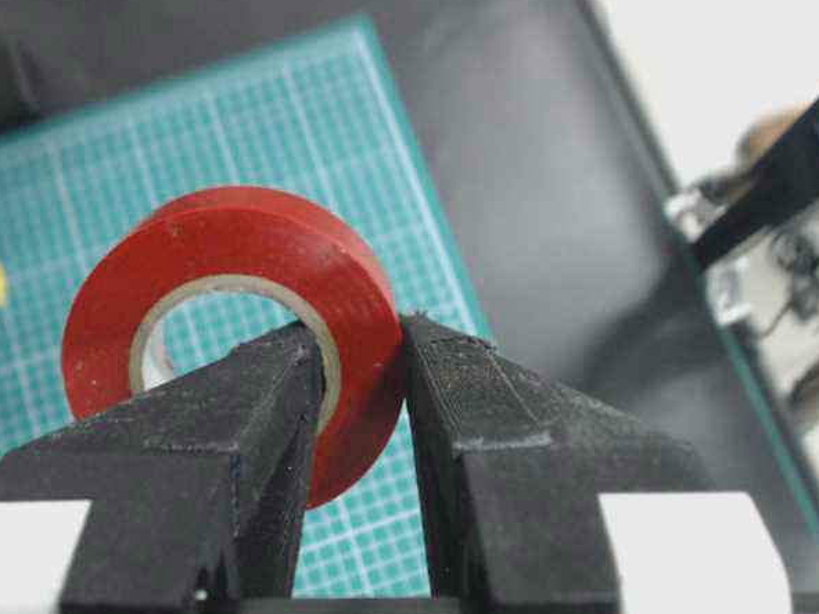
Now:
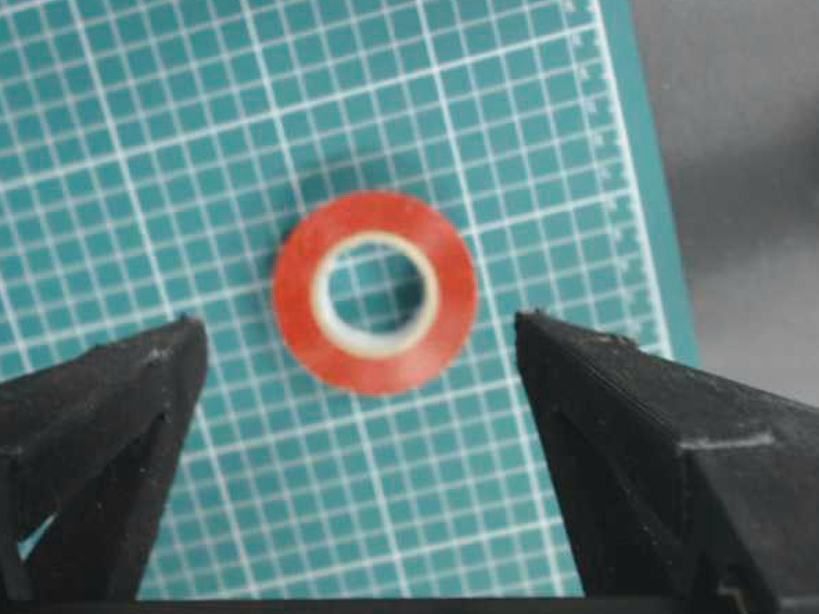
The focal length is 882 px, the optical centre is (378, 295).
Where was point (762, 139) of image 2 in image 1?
[567, 351]
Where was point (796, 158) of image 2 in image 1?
[587, 360]
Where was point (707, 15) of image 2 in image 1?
[525, 289]
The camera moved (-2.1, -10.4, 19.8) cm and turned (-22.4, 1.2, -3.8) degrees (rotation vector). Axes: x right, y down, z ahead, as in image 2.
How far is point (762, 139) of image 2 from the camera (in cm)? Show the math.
Match in image 1: (567, 351)
Lens distortion: small
Corrected for the turn = (567, 351) rotated by (22.4, -1.2, 3.8) degrees = (564, 9)
Disparity in x = 564 - 762 = -198 px
Pixels from centre = 564 - 378 = 186 px
Depth = (focal length * move right - pixels from centre * move ahead) / disparity = (882 * (-2.1) - 186 * 19.8) / (-198) = (-1852.2 - 3682.8) / (-198) = -5535 / (-198) = 28.0 cm
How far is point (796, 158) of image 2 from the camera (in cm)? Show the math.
Match in image 1: (587, 360)
Lens distortion: small
Corrected for the turn = (587, 360) rotated by (22.4, -1.2, 3.8) degrees = (584, 20)
Disparity in x = 584 - 796 = -212 px
Pixels from centre = 584 - 378 = 206 px
Depth = (focal length * move right - pixels from centre * move ahead) / disparity = (882 * (-2.1) - 206 * 19.8) / (-212) = (-1852.2 - 4078.8) / (-212) = -5931 / (-212) = 28.0 cm
